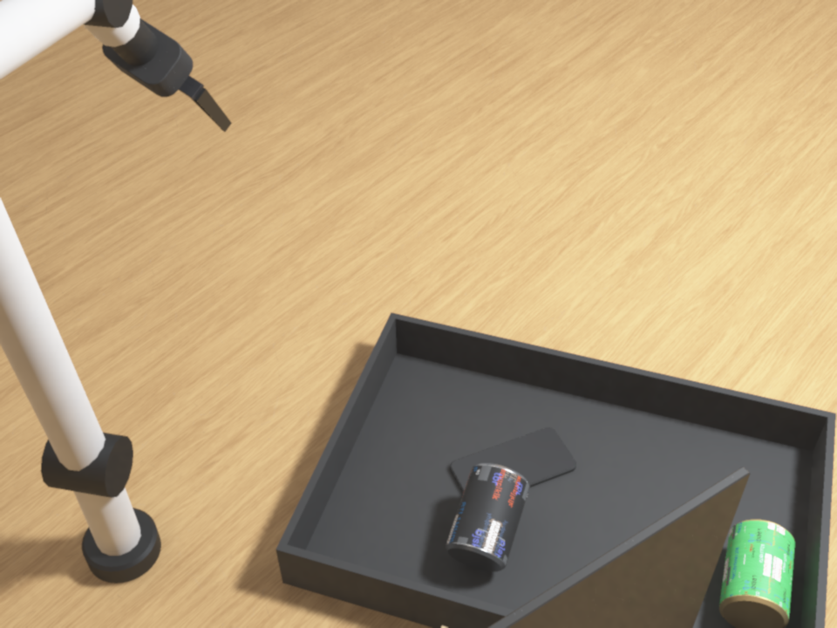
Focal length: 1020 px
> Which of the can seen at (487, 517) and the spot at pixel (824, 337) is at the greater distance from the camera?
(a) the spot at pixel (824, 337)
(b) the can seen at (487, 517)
a
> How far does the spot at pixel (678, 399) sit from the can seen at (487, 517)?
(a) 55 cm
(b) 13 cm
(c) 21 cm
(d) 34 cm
d
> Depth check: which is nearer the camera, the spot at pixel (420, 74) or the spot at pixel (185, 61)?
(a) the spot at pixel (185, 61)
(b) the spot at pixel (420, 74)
a
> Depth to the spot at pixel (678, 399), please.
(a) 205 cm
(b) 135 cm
b
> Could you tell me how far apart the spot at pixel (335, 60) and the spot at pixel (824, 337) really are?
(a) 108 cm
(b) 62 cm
a
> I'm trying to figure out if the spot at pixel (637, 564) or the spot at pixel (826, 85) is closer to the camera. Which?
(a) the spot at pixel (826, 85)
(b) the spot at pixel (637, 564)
b
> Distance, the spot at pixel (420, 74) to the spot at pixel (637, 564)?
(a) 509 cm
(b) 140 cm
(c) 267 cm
b
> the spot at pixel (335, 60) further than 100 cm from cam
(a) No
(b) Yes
b
